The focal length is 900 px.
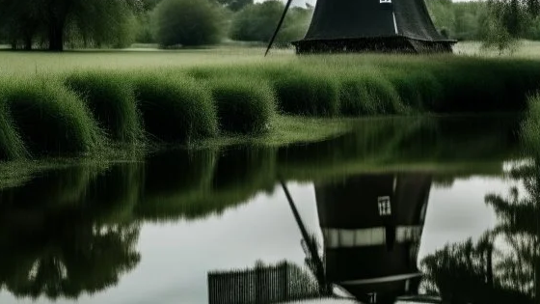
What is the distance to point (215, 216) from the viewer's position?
1172 centimetres

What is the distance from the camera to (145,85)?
18.7 metres

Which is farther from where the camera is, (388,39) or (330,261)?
(388,39)

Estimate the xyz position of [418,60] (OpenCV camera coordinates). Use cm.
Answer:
(525, -324, 3159)

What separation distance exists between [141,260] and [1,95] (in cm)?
653

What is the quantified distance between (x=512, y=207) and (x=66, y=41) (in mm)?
43250

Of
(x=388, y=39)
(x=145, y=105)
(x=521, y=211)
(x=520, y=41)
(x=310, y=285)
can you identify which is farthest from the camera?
(x=520, y=41)

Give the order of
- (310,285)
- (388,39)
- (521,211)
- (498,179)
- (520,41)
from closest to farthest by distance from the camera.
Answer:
(310,285), (521,211), (498,179), (388,39), (520,41)

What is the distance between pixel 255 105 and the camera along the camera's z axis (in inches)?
829

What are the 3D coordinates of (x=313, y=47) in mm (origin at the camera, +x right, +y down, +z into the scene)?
(1791, -4248, 36608)

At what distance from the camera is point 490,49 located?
5977cm

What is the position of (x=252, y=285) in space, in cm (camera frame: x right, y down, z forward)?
(-15, 119, 828)

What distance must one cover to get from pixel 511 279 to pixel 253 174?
25.7ft

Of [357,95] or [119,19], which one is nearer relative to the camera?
[357,95]

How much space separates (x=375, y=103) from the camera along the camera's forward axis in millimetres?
27386

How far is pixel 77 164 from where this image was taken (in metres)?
15.5

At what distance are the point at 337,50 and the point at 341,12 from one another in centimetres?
156

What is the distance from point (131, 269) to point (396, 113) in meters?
20.0

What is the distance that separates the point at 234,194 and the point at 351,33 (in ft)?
75.5

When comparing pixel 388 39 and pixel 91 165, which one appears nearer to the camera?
pixel 91 165

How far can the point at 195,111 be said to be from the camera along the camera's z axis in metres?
19.2

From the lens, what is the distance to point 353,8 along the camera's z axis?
35442 mm

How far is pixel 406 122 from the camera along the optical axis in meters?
26.0
